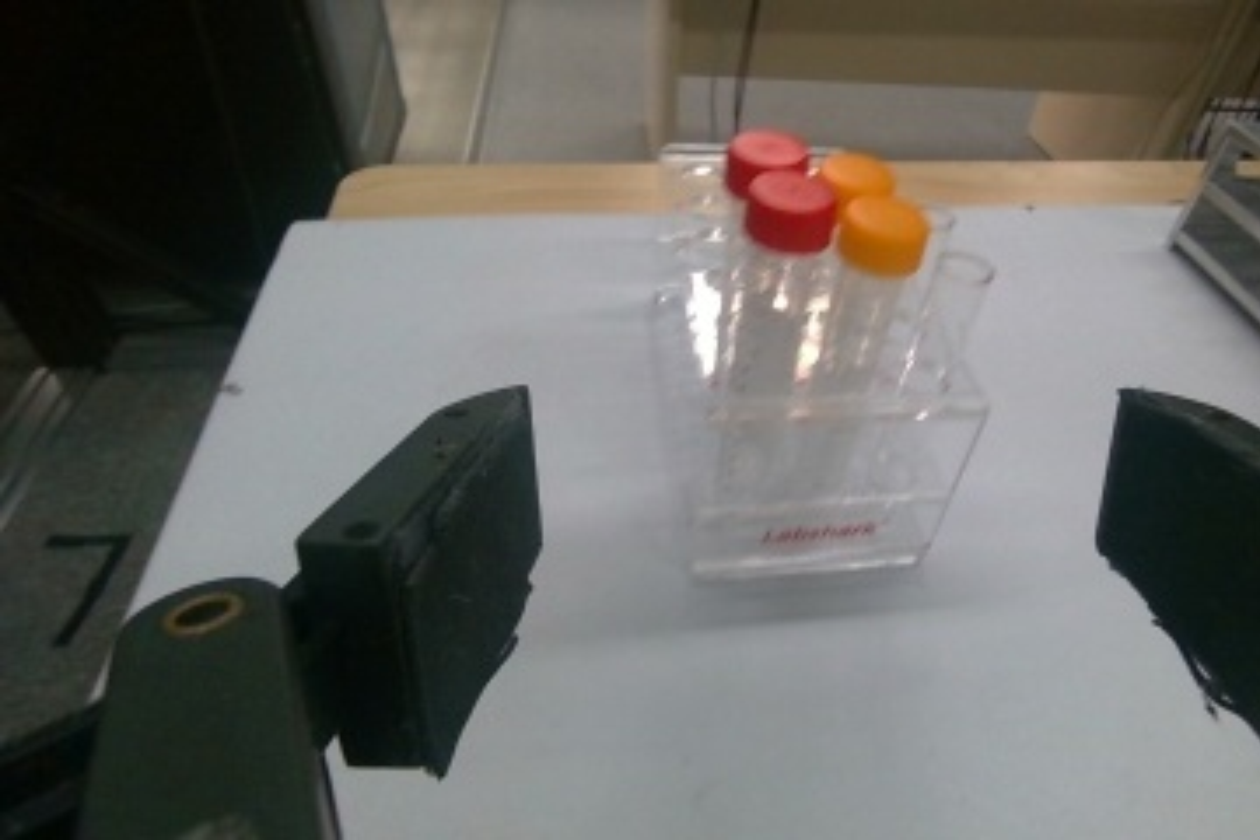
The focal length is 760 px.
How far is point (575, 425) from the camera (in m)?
0.290
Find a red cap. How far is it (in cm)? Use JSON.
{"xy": [789, 201], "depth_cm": 17.5}
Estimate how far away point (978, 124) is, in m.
2.316
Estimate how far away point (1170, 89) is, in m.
1.641
